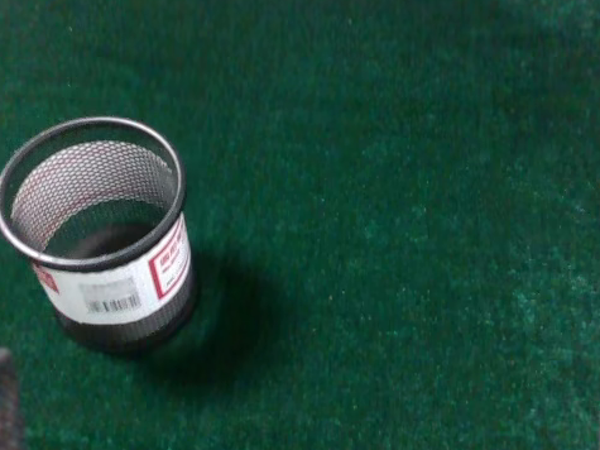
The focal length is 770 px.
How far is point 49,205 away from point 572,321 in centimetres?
29.3

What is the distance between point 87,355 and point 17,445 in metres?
0.305

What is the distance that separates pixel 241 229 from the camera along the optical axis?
1.535ft

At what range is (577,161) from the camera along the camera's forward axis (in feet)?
1.652

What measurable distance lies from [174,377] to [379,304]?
0.121 metres

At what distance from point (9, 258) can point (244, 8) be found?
261 mm

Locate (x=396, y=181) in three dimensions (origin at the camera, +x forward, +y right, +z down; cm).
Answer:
(49.0, 6.1, -2.8)

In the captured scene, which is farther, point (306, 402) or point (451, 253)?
point (451, 253)

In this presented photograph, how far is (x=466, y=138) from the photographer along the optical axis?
0.513 metres

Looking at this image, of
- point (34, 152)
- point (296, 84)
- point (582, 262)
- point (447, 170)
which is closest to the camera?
point (34, 152)

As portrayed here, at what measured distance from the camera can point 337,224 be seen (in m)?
0.471

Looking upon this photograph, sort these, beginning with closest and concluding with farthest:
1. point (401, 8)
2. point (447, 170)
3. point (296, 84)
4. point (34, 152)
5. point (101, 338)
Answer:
point (34, 152), point (101, 338), point (447, 170), point (296, 84), point (401, 8)

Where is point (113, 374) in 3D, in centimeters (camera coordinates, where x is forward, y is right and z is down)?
(41.2, -9.9, 7.9)

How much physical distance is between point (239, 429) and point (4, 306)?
15.1cm

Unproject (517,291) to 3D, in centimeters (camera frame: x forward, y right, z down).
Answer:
(44.7, 12.5, 3.8)

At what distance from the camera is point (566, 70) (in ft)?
1.811

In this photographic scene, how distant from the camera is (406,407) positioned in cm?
40.6

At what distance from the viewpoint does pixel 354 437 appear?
0.396 metres

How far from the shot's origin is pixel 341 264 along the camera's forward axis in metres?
0.454

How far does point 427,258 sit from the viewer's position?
1.502 ft

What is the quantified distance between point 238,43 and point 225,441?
296 millimetres

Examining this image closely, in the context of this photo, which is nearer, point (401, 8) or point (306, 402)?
point (306, 402)

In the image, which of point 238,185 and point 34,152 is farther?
point 238,185
